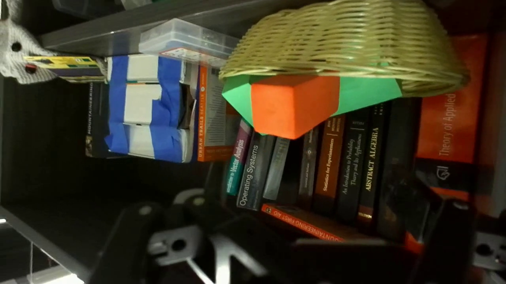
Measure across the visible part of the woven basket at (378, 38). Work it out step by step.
Real size ≈ 18.2 cm
Opposite edges: (235, 48), (452, 48)
Apparent size = 452 - 235 = 217 px
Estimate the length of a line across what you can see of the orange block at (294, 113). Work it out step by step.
Real size ≈ 4.6 cm
Opposite edges: (294, 139), (295, 75)
Apparent size = √((295 - 294)² + (139 - 75)²) = 64 px
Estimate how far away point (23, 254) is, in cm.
445.9
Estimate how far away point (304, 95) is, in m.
0.193
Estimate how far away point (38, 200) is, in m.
0.712
